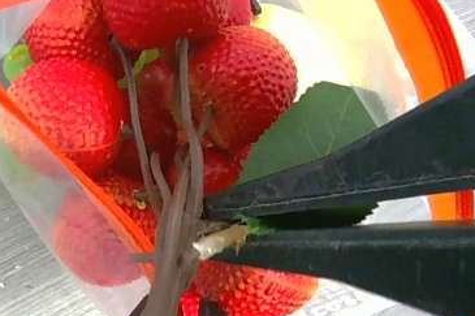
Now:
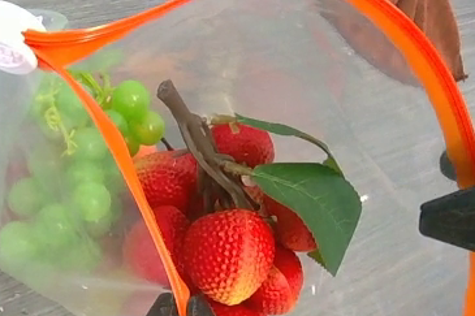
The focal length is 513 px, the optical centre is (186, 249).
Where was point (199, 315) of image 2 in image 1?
on the gripper
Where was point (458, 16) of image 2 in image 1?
out of view
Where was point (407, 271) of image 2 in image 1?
out of view
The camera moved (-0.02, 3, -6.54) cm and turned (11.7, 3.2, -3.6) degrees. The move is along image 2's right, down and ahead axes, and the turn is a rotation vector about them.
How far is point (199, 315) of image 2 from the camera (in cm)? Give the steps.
Match in image 1: it moves with the camera, so can't triangulate
Depth ≈ 12.6 cm
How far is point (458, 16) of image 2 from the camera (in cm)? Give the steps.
Match in image 1: out of view, so can't triangulate
Depth ≈ 54.2 cm
